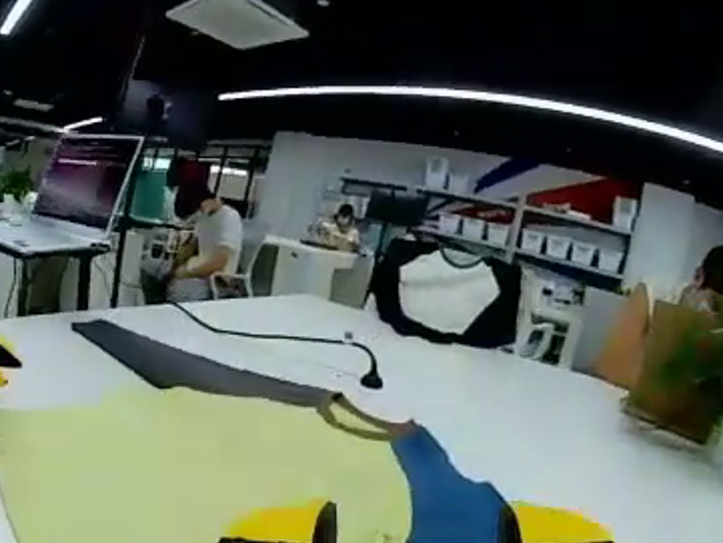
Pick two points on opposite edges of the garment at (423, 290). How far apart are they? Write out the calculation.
Actual span ≈ 47.2 cm
Edges: (371, 279), (518, 312)
Apparent span = √((518 - 371)² + (312 - 279)²) = 151 px
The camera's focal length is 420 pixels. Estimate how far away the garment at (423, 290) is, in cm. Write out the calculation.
Depth = focal length × actual span / apparent span = 420 × 47.2 / 151 = 131.3 cm
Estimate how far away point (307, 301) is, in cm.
126.6
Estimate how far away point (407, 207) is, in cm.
404.7
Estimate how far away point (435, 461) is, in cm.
44.7
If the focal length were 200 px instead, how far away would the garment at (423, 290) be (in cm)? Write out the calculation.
Depth = focal length × actual span / apparent span = 200 × 47.2 / 151 = 62.5 cm
